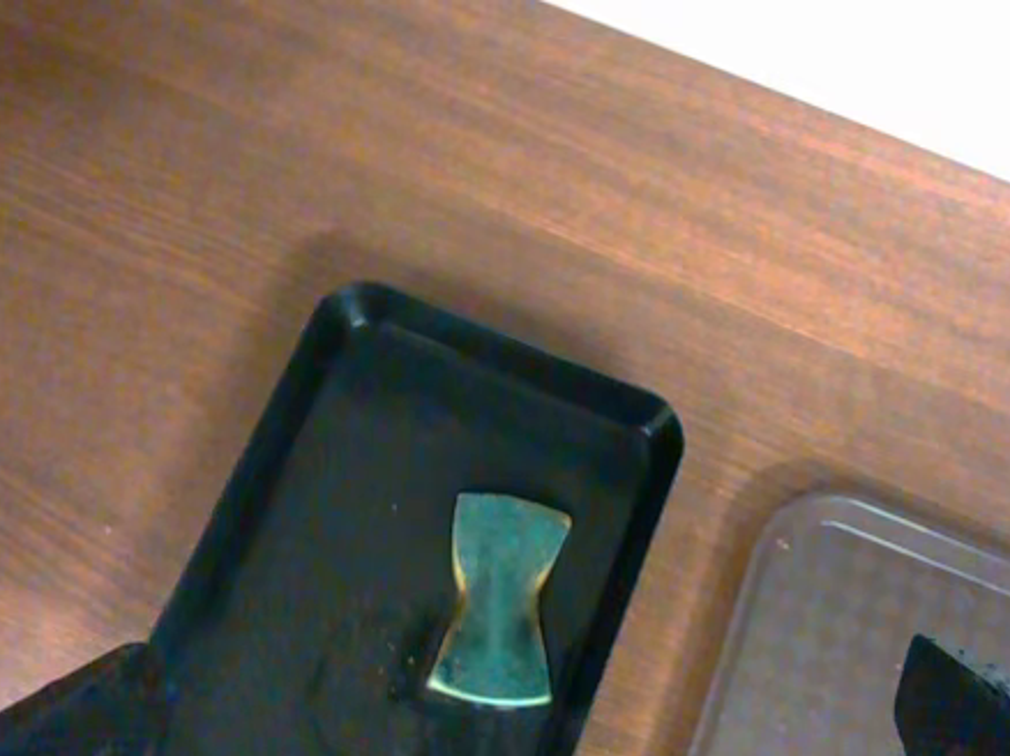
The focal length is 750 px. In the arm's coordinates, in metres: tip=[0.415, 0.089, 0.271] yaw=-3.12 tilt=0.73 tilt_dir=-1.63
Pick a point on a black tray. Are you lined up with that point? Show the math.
Black tray: pixel (261, 531)
Spot straight below the gripper: (493, 640)
Offset right in the picture ≈ -0.116 m
Offset up in the picture ≈ 0.052 m
Picture right, in the arm's axes = (cos(yaw), sin(yaw)) = (cos(-3.12), sin(-3.12)) = (-1.000, -0.022)
Picture up, in the arm's axes = (-sin(yaw), cos(yaw)) = (0.022, -1.000)
Move = offset right × picture right + offset up × picture up = -0.116 × (-1.000, -0.022) + 0.052 × (0.022, -1.000) = (0.117, -0.049) m
Target = tip + move = (0.415, 0.089) + (0.117, -0.049) = (0.532, 0.040) m
Length of the move = √(0.117² + (-0.049)²) = 0.127 m
Lined up (within 0.02 m)? 0.127 ≥ 0.02, so no
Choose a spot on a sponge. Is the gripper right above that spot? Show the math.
Sponge: pixel (501, 602)
Spot straight below the gripper: (493, 640)
Offset right in the picture ≈ 0.003 m
Offset up in the picture ≈ 0.017 m
Picture right, in the arm's axes = (cos(yaw), sin(yaw)) = (cos(-3.12), sin(-3.12)) = (-1.000, -0.022)
Picture up, in the arm's axes = (-sin(yaw), cos(yaw)) = (0.022, -1.000)
Move = offset right × picture right + offset up × picture up = 0.003 × (-1.000, -0.022) + 0.017 × (0.022, -1.000) = (-0.003, -0.017) m
Target = tip + move = (0.415, 0.089) + (-0.003, -0.017) = (0.412, 0.072) m
Length of the move = √((-0.003)² + (-0.017)²) = 0.017 m
Lined up (within 0.02 m)? 0.017 < 0.02, so yes
